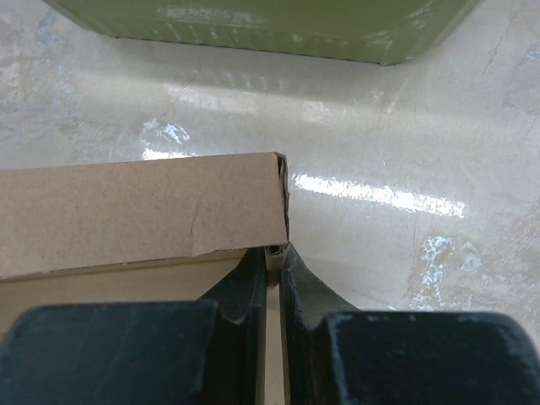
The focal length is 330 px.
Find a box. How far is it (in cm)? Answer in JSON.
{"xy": [383, 31], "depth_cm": 20.5}
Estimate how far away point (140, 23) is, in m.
0.244
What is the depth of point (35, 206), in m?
0.087
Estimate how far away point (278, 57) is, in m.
0.286
